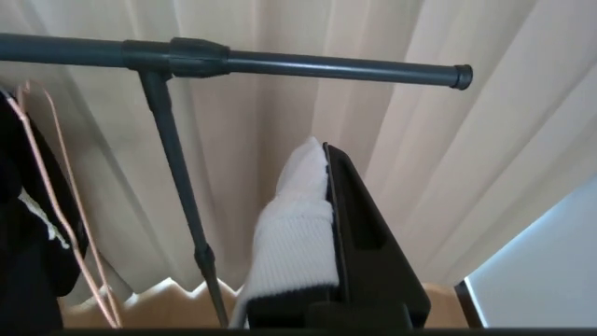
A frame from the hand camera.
measured depth of pixel (183, 282) (mm)	1230
pixel (431, 290) depth estimate (mm)	1399
farther from camera (pixel (405, 73) vs pixel (521, 291))	pixel (521, 291)
depth of pixel (57, 201) (mm)	620
distance camera to pixel (144, 238) (mm)	1055
distance pixel (144, 238) to pixel (521, 291) (mm)	1308
3D distance between pixel (405, 73) and pixel (183, 282) (mm)	1230
